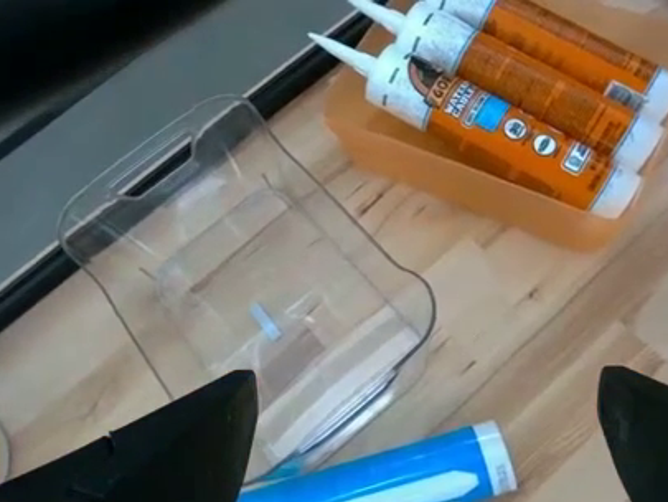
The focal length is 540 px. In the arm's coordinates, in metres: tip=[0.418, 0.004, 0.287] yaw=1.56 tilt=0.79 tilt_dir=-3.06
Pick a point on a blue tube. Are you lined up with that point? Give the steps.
Blue tube: at (442, 473)
Where the gripper would land if lowered straight down: (437, 499)
Error right in the picture ≈ 0.005 m
Error up in the picture ≈ 0.015 m
Picture right, in the arm's axes = (cos(yaw), sin(yaw)) = (cos(1.56), sin(1.56)) = (0.011, 1.000)
Picture up, in the arm's axes = (-sin(yaw), cos(yaw)) = (-1.000, 0.011)
Move = error right × picture right + error up × picture up = 0.005 × (0.011, 1.000) + 0.015 × (-1.000, 0.011) = (-0.015, 0.005) m
New position = tip + move = (0.418, 0.004) + (-0.015, 0.005) = (0.403, 0.009) m
Distance to move = √((-0.015)² + 0.005²) = 0.016 m
Lined up (within 0.02 m)? 0.016 < 0.02, so yes
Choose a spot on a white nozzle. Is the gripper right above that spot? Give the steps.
White nozzle: at (358, 60)
Where the gripper would land if lowered straight down: (437, 499)
Error right in the picture ≈ -0.051 m
Error up in the picture ≈ 0.335 m
Picture right, in the arm's axes = (cos(yaw), sin(yaw)) = (cos(1.56), sin(1.56)) = (0.011, 1.000)
Picture up, in the arm's axes = (-sin(yaw), cos(yaw)) = (-1.000, 0.011)
Move = error right × picture right + error up × picture up = -0.051 × (0.011, 1.000) + 0.335 × (-1.000, 0.011) = (-0.336, -0.047) m
New position = tip + move = (0.418, 0.004) + (-0.336, -0.047) = (0.082, -0.043) m
Distance to move = √((-0.336)² + (-0.047)²) = 0.339 m
Lined up (within 0.02 m)? 0.339 ≥ 0.02, so no
